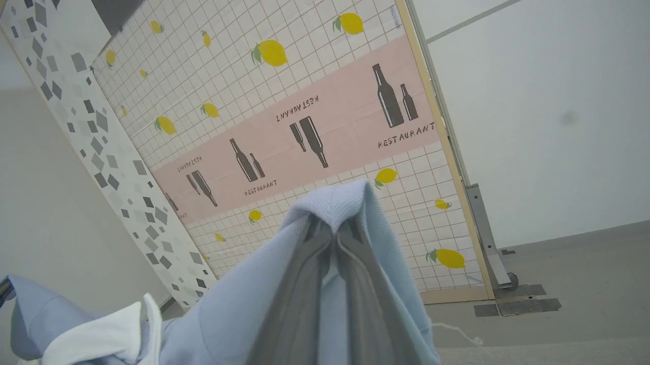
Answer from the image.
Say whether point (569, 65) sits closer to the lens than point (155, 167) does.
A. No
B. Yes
B
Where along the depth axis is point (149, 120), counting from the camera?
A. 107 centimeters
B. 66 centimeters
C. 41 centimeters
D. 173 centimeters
A
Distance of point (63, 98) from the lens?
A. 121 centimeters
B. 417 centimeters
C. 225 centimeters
A
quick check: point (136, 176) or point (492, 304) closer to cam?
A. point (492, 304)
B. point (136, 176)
A
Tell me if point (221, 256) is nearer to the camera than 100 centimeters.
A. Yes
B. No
B
